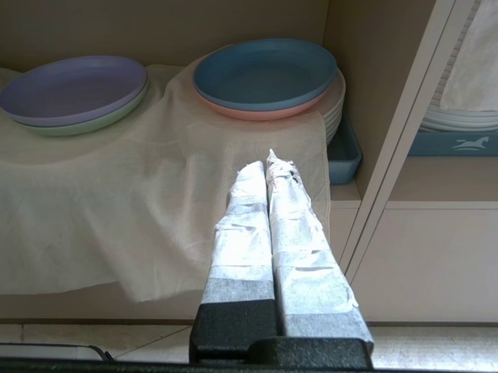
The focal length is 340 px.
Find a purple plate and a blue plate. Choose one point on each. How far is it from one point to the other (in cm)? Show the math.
Purple plate: pixel (73, 89), depth ≈ 49.4 cm
Blue plate: pixel (267, 74), depth ≈ 50.1 cm
Gap in the image plane ≈ 29.0 cm
Depth gap = 50.1 - 49.4 = 0.7 cm
Distance = sqrt(gap in the image plane^2 + depth gap^2) = sqrt(29.0^2 + 0.7^2) = 29.0 cm
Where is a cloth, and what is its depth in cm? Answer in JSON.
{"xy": [43, 215], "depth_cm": 42.0}
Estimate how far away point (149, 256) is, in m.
0.453
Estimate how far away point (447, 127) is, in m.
0.469
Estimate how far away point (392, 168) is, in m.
0.391
